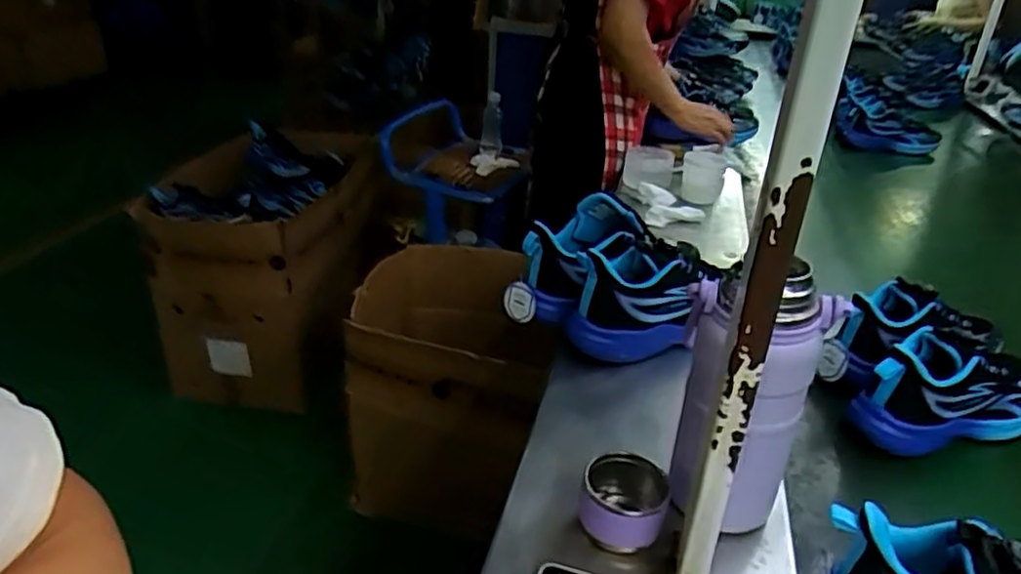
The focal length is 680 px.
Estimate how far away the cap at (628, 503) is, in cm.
56.1
